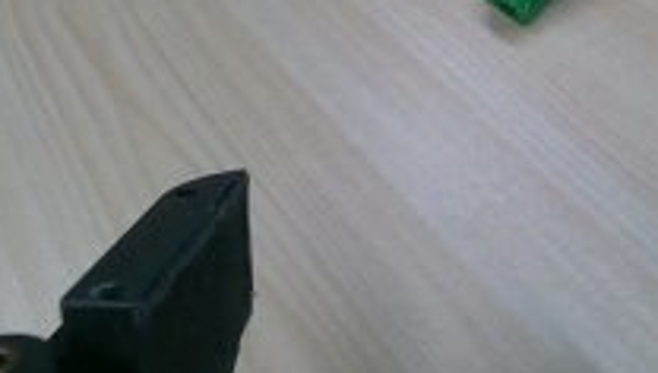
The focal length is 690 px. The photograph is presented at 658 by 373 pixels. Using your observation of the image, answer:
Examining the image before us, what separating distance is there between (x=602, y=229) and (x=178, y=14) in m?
0.131

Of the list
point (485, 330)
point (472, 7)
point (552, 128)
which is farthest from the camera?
point (472, 7)

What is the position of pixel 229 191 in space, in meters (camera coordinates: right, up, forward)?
(-0.012, -0.001, 0.091)

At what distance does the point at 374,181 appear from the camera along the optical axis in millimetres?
155

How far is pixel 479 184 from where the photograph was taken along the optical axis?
0.149 metres

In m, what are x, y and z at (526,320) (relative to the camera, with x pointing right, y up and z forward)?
(0.038, -0.026, 0.130)

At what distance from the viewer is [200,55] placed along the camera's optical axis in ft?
0.622

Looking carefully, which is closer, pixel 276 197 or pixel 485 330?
pixel 485 330

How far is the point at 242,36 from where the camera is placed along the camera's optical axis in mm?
191

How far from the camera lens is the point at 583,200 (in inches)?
5.56

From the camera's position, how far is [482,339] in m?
0.130

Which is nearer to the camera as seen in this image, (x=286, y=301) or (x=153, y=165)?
(x=286, y=301)

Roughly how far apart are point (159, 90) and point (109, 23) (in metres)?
0.035

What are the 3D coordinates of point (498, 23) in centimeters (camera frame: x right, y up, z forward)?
(4.4, 4.3, 17.4)

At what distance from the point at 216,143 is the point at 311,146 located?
0.024 metres

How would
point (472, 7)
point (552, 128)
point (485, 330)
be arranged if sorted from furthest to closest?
point (472, 7)
point (552, 128)
point (485, 330)

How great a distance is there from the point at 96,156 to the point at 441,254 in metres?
0.090

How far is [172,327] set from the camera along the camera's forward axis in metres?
0.072

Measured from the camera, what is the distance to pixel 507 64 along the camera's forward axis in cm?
16.6

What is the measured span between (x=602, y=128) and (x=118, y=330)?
11.9 cm

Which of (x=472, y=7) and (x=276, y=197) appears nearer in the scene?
(x=276, y=197)

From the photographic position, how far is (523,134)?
154mm

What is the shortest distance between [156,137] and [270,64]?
1.35 inches
